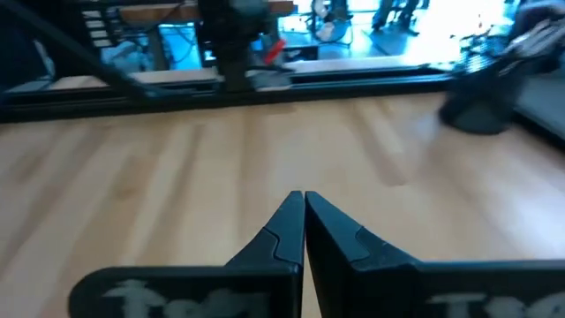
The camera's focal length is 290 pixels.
Q1. Say which is more distant from the camera: the spot at column 161, row 75 or the spot at column 267, row 252.
A1. The spot at column 161, row 75

Q2. What distance separates the spot at column 327, row 82 from the camera?
A2. 440 mm

Q3. Distance of the spot at column 228, row 74 from the lens?
A3. 415 mm

Q4. Measure how far the spot at column 505, row 126 and the spot at column 96, row 115 are from each other.
A4. 555 mm

Q5. what's the real distance the spot at column 228, row 74 to the spot at column 267, row 252
A5. 386 mm

Q6. What distance separates the spot at column 505, row 126 from the camera?
A6. 351 mm

